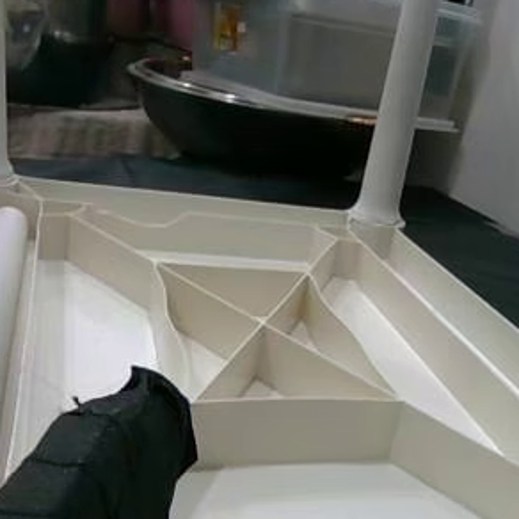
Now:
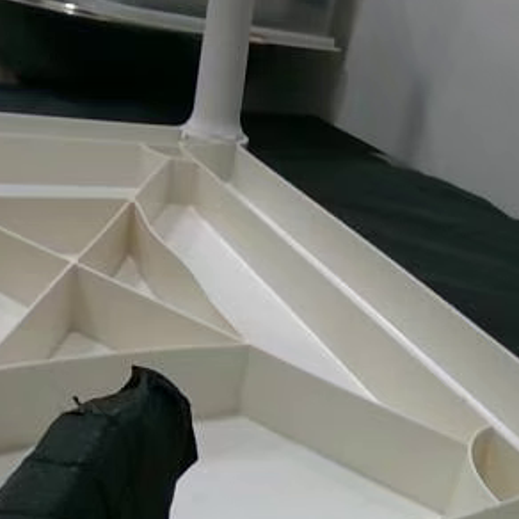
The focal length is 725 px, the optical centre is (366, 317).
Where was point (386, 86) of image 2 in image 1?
[502, 164]
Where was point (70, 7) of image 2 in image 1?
[231, 97]
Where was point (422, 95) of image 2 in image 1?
out of view
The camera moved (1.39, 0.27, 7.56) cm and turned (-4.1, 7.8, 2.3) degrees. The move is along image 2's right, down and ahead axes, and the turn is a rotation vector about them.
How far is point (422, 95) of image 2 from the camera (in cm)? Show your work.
Same point in image 1: out of view, so can't triangulate
Depth ≈ 74.9 cm
